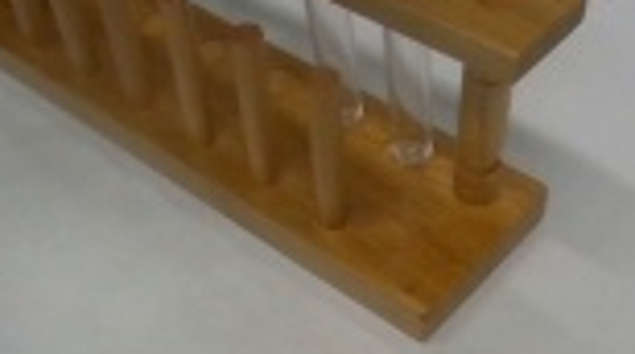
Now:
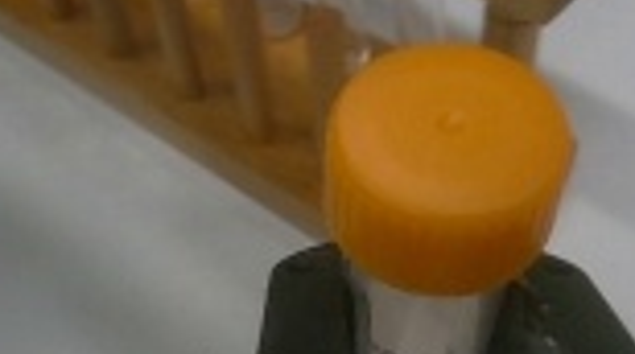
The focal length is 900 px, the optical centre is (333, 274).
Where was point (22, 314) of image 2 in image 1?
[48, 335]
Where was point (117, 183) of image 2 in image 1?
[134, 220]
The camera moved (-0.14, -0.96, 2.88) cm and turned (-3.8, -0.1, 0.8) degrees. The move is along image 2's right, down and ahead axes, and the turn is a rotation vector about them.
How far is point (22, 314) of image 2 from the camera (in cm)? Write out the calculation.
Match in image 1: (48, 335)
Lens distortion: small
With the camera's turn undone = (48, 335) rotated by (3.8, 0.1, -0.8) degrees = (51, 279)
Parallax in y = 279 - 314 = -35 px
Pixels from centre = 279 - 274 = 5 px
Depth = (focal length * move down - pixels from centre * move ahead) / parallax = (900 * (-0.96) - 5 * 2.88) / (-35) = (-864 - 14.4) / (-35) = -878.4 / (-35) = 25.1 cm
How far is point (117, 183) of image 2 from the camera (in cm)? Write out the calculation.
Match in image 1: (134, 220)
Lens distortion: small
With the camera's turn undone = (134, 220) rotated by (3.8, 0.1, -0.8) degrees = (133, 163)
Parallax in y = 163 - 183 = -20 px
Pixels from centre = 163 - 274 = -111 px
Depth = (focal length * move down - pixels from centre * move ahead) / parallax = (900 * (-0.96) - (-111) * 2.88) / (-20) = (-864 - (-319.68)) / (-20) = -544.32 / (-20) = 27.2 cm
